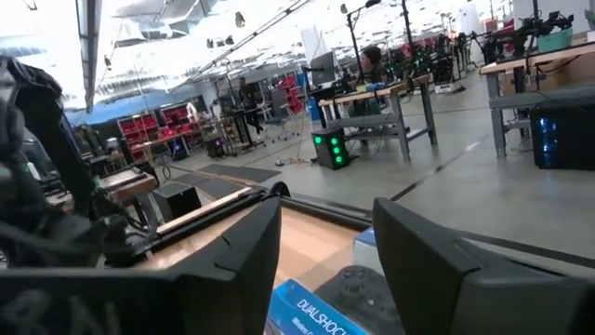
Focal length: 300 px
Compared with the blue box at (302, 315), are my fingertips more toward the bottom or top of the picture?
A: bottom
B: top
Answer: B
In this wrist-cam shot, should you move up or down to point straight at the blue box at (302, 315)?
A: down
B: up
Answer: A
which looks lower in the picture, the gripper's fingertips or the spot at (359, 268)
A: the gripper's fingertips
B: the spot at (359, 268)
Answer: B
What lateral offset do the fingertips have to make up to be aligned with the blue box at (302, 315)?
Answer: left 5 mm
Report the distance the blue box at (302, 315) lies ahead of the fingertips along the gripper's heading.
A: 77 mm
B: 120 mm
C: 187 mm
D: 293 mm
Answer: B
